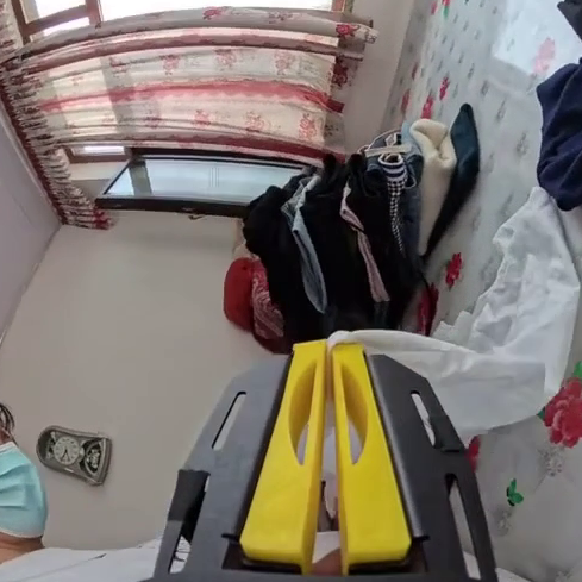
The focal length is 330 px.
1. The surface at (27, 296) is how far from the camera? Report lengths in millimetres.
Somewhere near 2644 millimetres.
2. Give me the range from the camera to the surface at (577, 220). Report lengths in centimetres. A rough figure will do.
Approximately 38 centimetres.
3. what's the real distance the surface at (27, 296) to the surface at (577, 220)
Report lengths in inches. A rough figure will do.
I'd say 146 inches.
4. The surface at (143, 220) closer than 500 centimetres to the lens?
yes
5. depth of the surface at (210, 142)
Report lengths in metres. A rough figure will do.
The depth is 2.39 metres.
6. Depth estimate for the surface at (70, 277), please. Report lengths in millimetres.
Roughly 2766 millimetres.
